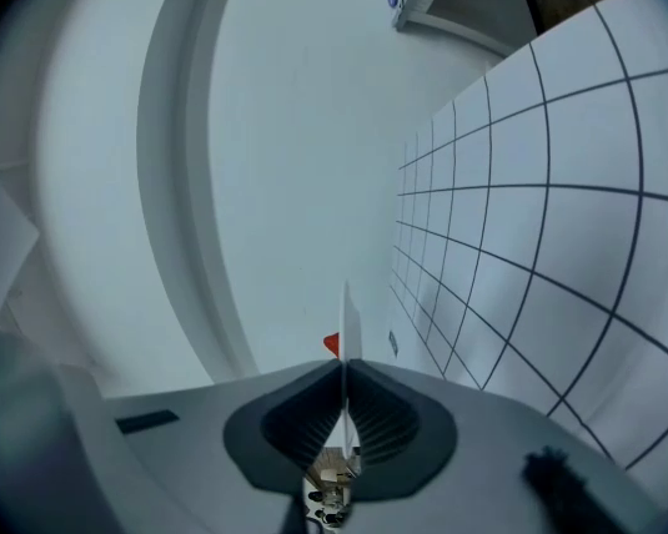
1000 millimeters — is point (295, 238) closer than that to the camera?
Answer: yes
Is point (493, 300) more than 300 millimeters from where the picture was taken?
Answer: no
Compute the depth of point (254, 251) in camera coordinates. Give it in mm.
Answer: 568
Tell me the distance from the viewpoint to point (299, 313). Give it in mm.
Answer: 670
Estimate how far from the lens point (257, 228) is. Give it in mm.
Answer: 537
